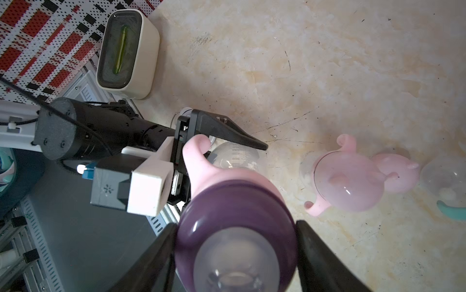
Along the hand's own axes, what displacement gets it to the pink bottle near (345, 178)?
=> Right by 0.118 metres / down by 0.022 metres / forward by 0.080 metres
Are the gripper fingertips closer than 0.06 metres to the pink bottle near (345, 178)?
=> No
